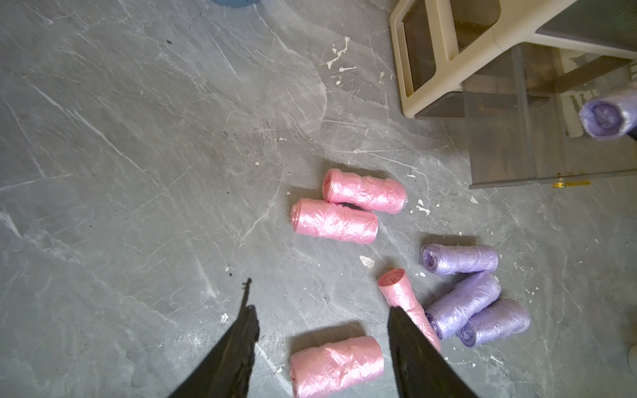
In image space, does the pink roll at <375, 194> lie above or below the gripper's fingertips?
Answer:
above
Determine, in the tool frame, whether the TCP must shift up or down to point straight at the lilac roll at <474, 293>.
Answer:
down
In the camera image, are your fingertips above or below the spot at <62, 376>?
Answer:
above
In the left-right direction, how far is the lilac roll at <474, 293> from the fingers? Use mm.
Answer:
right by 202
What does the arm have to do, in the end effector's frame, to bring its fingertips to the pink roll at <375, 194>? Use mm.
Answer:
right by 66, then down by 33, then forward by 175
